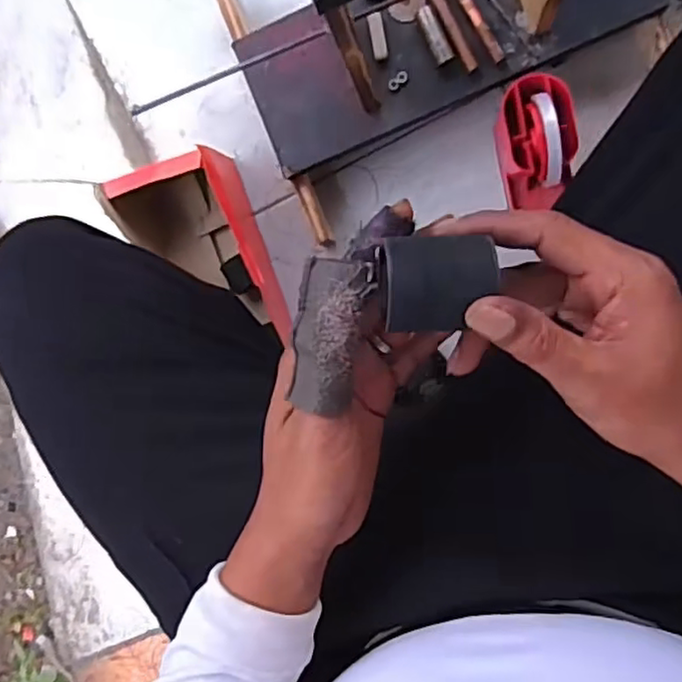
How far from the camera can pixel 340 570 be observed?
40.7 centimetres

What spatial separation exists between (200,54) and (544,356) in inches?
24.98

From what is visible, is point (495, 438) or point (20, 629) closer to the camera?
point (495, 438)

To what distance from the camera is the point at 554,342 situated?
0.927 ft

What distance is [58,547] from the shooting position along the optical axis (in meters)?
0.84

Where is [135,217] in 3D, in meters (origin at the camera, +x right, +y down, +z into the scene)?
(-0.222, -0.133, 0.711)

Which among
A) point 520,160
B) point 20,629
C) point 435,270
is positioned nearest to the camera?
point 435,270

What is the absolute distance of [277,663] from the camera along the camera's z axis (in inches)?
13.79

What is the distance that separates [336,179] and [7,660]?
779 mm

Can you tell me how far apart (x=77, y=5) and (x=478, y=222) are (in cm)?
69.5

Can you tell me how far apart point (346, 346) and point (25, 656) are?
809 mm

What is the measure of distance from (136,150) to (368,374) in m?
0.53

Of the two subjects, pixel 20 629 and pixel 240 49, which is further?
pixel 20 629

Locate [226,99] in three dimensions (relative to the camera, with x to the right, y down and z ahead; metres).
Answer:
(-0.135, -0.283, 0.773)

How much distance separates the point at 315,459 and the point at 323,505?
0.088 ft

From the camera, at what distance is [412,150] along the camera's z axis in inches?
28.49

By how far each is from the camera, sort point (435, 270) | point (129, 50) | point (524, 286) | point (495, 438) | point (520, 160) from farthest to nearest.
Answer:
point (129, 50), point (520, 160), point (495, 438), point (524, 286), point (435, 270)

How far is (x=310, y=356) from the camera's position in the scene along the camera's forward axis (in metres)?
0.30

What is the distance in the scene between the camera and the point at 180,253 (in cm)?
75.5

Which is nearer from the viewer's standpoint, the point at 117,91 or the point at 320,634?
the point at 320,634

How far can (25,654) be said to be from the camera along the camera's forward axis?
0.86 meters

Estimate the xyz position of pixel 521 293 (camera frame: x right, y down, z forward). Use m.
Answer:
(0.090, -0.023, 0.327)

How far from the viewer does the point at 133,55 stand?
775mm
